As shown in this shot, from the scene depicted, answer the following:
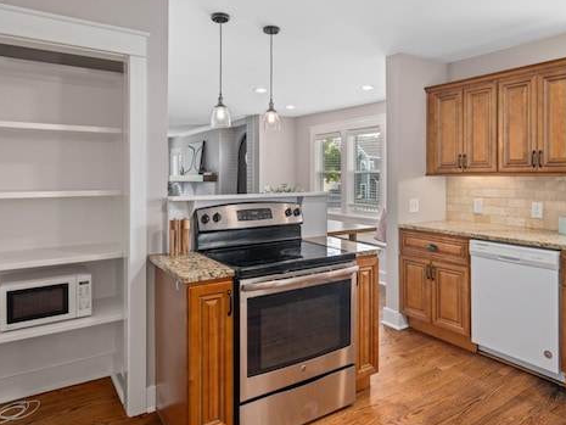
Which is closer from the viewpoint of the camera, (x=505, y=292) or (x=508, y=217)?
(x=505, y=292)

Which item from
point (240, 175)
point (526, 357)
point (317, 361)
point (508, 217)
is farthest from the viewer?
point (240, 175)

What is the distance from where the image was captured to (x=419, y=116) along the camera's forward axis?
3700 mm

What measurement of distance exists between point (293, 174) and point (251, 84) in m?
2.81

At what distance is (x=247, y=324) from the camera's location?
2.12 meters

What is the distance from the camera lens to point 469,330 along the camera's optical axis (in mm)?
3191

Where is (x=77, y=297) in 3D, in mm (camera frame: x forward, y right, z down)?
(2451, -1135, 464)

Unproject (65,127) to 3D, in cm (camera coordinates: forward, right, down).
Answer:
(228, -115, -46)

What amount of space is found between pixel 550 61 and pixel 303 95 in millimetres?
3072

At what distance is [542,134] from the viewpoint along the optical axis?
9.62ft

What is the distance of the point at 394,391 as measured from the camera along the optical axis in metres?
2.70

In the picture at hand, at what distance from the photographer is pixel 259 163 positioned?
283 inches

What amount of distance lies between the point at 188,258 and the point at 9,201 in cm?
109

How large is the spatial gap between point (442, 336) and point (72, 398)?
2668 mm

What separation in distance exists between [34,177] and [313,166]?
491cm

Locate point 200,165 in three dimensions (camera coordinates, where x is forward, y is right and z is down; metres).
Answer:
(8.93, -1.72, -1.02)

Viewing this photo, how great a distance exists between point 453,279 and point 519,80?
159 cm

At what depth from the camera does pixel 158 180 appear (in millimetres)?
2499

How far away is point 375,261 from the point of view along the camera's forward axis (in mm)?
2672

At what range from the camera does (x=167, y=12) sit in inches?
97.0

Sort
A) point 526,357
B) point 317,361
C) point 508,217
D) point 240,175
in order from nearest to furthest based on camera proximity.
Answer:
point 317,361 → point 526,357 → point 508,217 → point 240,175

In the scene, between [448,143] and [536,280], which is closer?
[536,280]
